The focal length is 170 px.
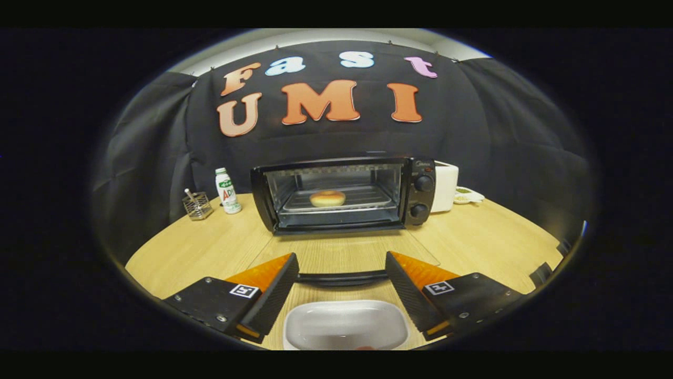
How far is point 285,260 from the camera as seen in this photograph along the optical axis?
0.445 feet

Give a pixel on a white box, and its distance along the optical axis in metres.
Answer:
(446,185), 0.384 metres

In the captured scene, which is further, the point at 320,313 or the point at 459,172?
the point at 459,172

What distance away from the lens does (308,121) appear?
0.76 metres

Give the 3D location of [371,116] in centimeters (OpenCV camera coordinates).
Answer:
(15.2, -44.2, 73.7)

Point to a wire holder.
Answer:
(198, 205)

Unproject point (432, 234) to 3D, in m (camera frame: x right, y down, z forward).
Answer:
(0.203, 0.096, 0.333)

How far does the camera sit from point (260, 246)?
1.128 feet

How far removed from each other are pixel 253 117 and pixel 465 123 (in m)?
1.17

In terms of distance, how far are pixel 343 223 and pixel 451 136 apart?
0.82 m

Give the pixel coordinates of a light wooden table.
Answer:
(489, 237)

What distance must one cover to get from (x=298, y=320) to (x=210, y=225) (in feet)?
1.65

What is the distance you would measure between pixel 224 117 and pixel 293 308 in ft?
3.62

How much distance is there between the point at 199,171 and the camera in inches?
33.94

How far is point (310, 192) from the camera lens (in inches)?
18.77

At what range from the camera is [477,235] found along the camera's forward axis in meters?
0.29

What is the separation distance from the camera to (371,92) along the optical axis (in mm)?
685

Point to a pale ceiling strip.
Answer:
[315, 36]

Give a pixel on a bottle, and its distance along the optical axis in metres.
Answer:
[227,190], 0.496 metres

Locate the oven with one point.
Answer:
(344,193)

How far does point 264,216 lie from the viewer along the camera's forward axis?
342 mm

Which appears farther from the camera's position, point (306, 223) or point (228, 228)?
point (228, 228)

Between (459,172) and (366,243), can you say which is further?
(459,172)
